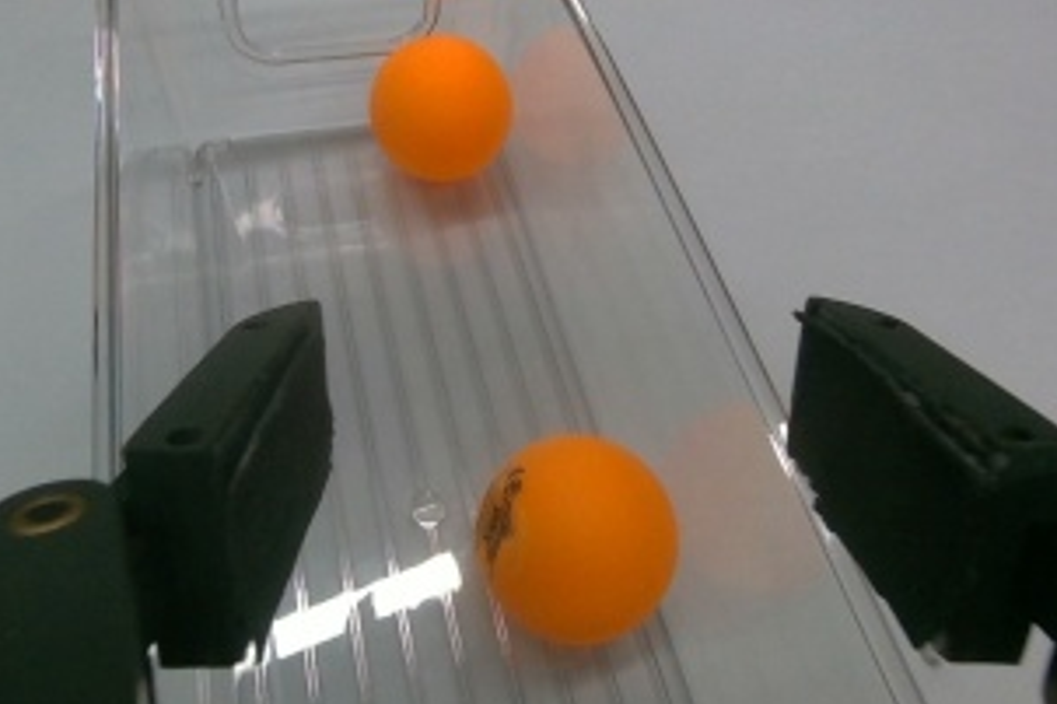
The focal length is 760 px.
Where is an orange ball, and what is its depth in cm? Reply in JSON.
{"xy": [575, 520], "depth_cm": 14.0}
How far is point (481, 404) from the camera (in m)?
0.193
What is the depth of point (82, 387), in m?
0.189
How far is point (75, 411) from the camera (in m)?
0.185
